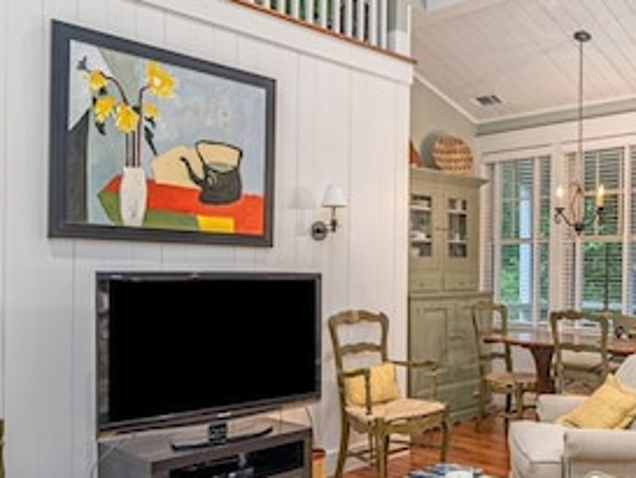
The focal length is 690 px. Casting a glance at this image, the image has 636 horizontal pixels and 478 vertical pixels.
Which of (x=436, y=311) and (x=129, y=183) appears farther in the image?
(x=436, y=311)

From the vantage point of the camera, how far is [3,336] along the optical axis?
3230 millimetres

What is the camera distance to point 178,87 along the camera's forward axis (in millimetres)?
3715

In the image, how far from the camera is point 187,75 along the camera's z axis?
12.3 ft

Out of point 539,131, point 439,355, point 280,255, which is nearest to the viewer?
point 280,255

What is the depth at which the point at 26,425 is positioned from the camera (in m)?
3.27

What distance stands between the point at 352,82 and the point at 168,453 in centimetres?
248

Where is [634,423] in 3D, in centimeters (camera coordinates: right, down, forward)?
(143, 83, 287)

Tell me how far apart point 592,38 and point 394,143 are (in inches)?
78.8

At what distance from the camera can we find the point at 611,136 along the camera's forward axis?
6028mm

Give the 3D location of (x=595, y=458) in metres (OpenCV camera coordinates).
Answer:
(1.18, 0.93, 2.74)

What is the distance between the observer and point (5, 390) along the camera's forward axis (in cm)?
323

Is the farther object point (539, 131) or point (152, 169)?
point (539, 131)

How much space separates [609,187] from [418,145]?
1.86 meters

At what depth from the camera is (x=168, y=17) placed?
12.3ft

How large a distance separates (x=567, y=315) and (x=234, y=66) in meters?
2.55

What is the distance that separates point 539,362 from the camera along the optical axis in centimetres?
518

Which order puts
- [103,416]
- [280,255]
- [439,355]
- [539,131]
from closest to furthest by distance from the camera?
[103,416] < [280,255] < [439,355] < [539,131]

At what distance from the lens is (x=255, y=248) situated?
4000 millimetres

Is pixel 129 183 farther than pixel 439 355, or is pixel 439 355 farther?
pixel 439 355

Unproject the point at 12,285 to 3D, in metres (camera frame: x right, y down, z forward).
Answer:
(-1.25, 0.21, 3.26)

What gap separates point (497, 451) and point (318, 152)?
2.41m

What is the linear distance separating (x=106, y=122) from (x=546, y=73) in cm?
401
